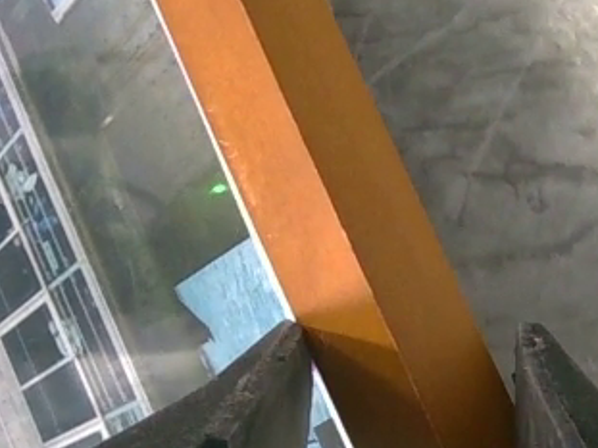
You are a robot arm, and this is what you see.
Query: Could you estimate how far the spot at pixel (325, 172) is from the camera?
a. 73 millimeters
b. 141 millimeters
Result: b
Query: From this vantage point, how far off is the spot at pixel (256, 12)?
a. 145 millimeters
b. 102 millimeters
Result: a
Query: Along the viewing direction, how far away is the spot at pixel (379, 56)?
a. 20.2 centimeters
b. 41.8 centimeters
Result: a
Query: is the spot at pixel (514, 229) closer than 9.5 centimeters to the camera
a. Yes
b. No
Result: b
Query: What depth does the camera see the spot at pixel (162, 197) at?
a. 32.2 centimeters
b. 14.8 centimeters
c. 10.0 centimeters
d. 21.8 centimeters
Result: d
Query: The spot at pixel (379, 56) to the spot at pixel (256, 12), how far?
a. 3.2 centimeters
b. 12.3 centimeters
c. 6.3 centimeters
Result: c
